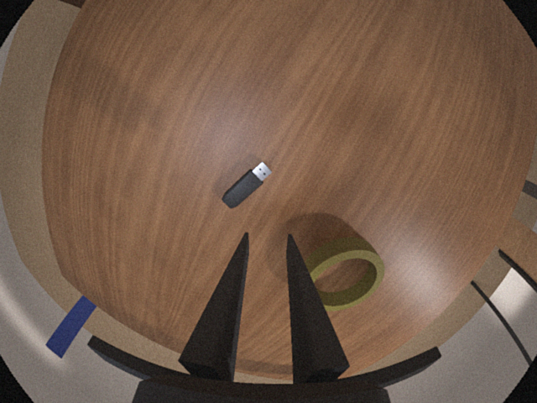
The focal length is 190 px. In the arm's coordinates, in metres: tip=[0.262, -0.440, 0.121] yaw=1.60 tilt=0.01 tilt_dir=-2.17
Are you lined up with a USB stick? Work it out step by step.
USB stick: at (246, 185)
Spot straight below the gripper: (269, 206)
Error right in the picture: about -0.021 m
Error up in the picture: about 0.021 m
Picture right, in the arm's axes = (cos(yaw), sin(yaw)) = (cos(1.60), sin(1.60)) = (-0.029, 1.000)
Picture up, in the arm's axes = (-sin(yaw), cos(yaw)) = (-1.000, -0.029)
Move = error right * picture right + error up * picture up = -0.021 * (-0.029, 1.000) + 0.021 * (-1.000, -0.029) = (-0.020, -0.022) m
Goal = tip + move = (0.262, -0.440) + (-0.020, -0.022) = (0.242, -0.462) m
Length of the move = sqrt((-0.020)^2 + (-0.022)^2) = 0.030 m
Lined up (within 0.02 m)? 0.030 >= 0.02, so no
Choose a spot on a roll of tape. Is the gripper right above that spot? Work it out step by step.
Roll of tape: at (341, 253)
Spot straight below the gripper: (269, 206)
Error right in the picture: about 0.069 m
Error up in the picture: about -0.035 m
Picture right, in the arm's axes = (cos(yaw), sin(yaw)) = (cos(1.60), sin(1.60)) = (-0.029, 1.000)
Picture up, in the arm's axes = (-sin(yaw), cos(yaw)) = (-1.000, -0.029)
Move = error right * picture right + error up * picture up = 0.069 * (-0.029, 1.000) + (-0.035) * (-1.000, -0.029) = (0.033, 0.070) m
Goal = tip + move = (0.262, -0.440) + (0.033, 0.070) = (0.295, -0.370) m
Length of the move = sqrt(0.033^2 + 0.070^2) = 0.077 m
Lined up (within 0.02 m)? 0.077 >= 0.02, so no
